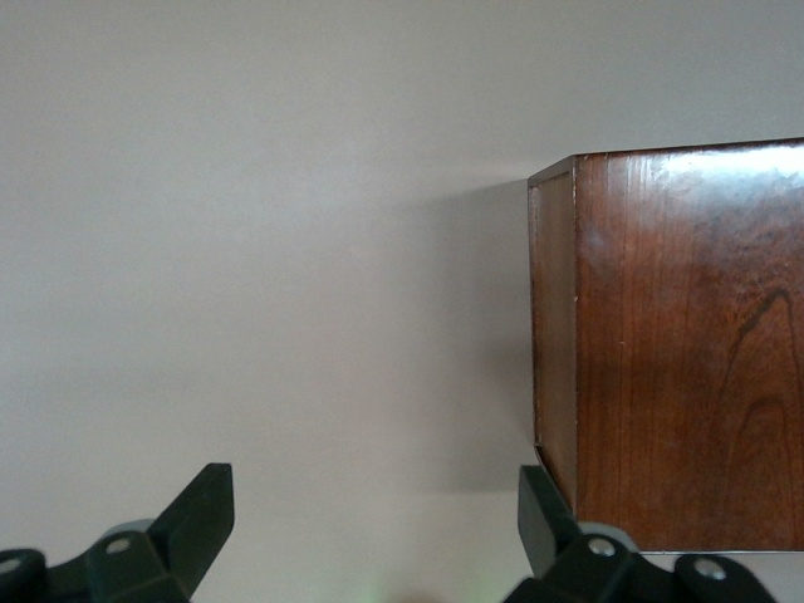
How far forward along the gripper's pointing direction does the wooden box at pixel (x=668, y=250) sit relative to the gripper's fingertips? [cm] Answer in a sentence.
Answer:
Along the tool axis, the wooden box sits beyond the tool tip by 22.3 centimetres.
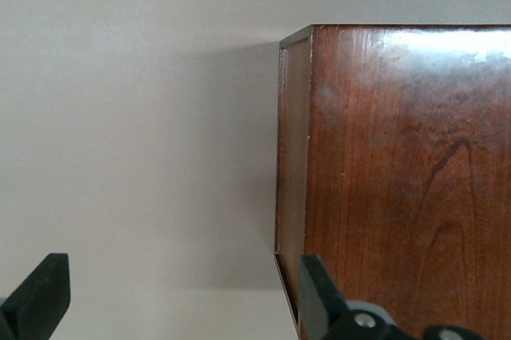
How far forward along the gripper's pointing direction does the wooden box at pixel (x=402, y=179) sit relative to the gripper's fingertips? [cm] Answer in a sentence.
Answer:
Along the tool axis, the wooden box sits beyond the tool tip by 23.7 centimetres.
